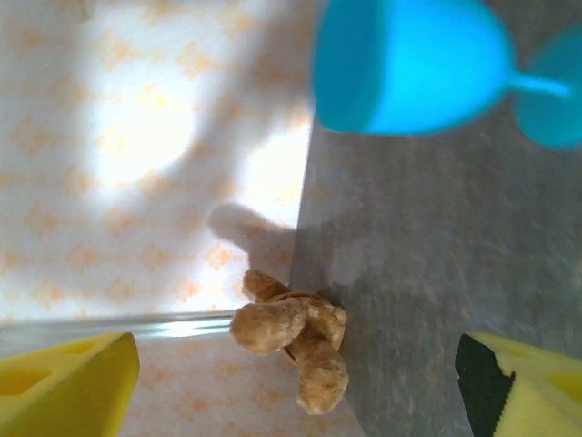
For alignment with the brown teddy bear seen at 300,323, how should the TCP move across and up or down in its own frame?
Right 1.3 centimeters / down 25.8 centimeters
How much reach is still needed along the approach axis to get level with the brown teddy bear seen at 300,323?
29.7 centimeters
